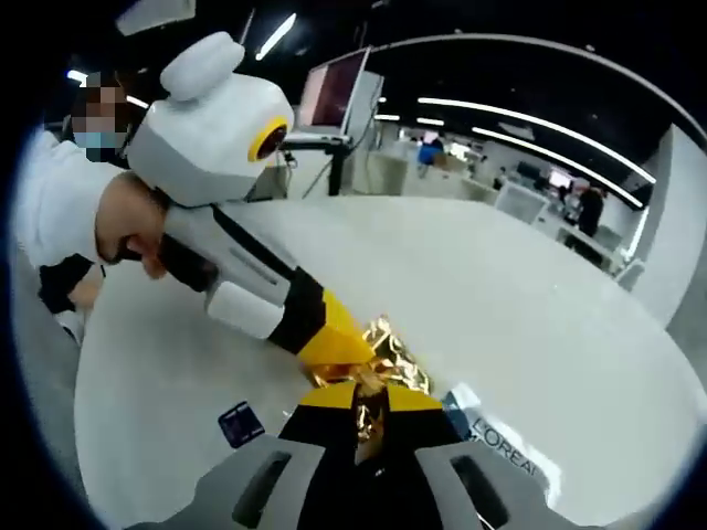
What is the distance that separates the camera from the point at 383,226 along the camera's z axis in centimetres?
38.0

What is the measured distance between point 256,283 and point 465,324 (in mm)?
182

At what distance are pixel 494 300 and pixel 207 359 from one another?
0.936 ft

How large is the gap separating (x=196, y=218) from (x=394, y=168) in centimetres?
324.0

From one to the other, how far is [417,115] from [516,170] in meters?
2.247

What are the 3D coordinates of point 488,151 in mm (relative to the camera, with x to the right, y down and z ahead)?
(2282, -2334, 3541)

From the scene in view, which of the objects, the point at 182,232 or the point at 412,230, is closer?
the point at 182,232

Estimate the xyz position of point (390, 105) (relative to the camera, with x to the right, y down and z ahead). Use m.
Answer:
(0.459, -3.470, 3.840)

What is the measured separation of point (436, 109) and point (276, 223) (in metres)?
4.916

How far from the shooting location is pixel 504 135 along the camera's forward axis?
326.1 cm

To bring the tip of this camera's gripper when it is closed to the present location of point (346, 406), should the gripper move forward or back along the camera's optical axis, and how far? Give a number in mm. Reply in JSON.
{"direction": "back", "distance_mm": 46}

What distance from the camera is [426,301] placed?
0.222 m

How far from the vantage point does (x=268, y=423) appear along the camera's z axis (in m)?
0.099

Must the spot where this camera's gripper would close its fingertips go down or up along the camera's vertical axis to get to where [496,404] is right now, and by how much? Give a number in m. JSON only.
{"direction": "down", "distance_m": 0.036}

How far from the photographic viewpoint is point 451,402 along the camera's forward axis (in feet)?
0.406

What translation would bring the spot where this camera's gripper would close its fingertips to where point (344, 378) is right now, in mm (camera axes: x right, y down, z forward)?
(-26, 7, 4)

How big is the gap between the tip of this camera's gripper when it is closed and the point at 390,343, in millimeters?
27

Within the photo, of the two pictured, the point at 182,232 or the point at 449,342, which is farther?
the point at 449,342

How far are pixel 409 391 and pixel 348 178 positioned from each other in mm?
3791

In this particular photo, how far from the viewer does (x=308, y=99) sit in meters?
0.560

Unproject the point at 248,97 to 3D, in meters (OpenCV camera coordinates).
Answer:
(-0.050, -0.074, 0.066)

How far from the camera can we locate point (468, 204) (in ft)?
2.525

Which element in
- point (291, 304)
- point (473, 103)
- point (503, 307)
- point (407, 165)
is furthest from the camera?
point (473, 103)

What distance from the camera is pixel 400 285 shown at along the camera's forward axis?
0.782ft

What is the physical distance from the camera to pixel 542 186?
10.091 ft

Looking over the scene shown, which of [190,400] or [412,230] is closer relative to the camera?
[190,400]

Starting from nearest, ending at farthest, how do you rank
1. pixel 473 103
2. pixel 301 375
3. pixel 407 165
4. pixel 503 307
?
1. pixel 301 375
2. pixel 503 307
3. pixel 407 165
4. pixel 473 103
